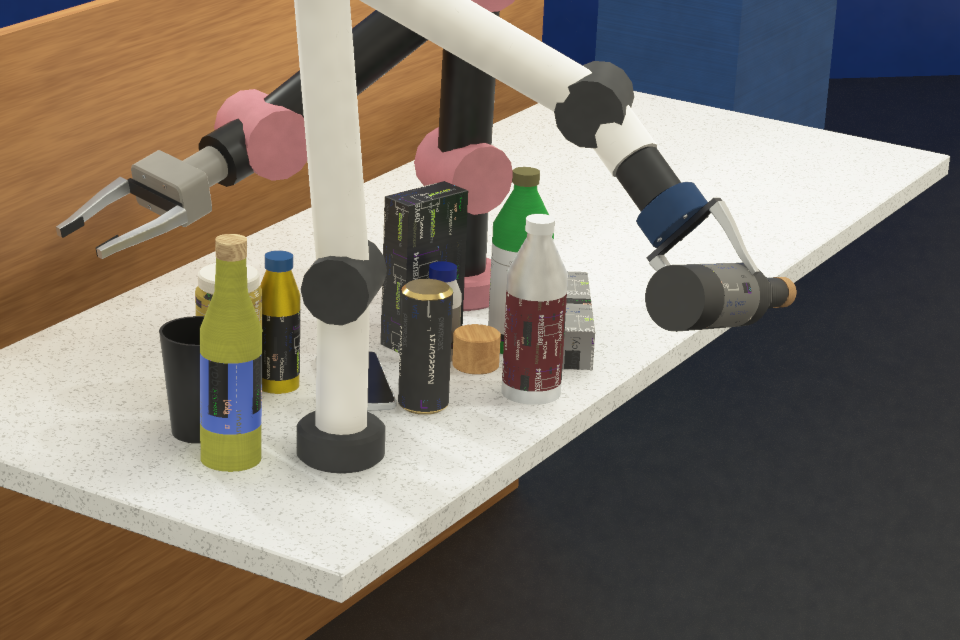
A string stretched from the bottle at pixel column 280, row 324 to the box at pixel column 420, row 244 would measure 0.6 feet.
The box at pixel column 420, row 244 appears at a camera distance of 8.3 feet.
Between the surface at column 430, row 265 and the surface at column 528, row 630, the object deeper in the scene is the surface at column 528, row 630.
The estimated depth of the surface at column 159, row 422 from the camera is 7.8 feet.
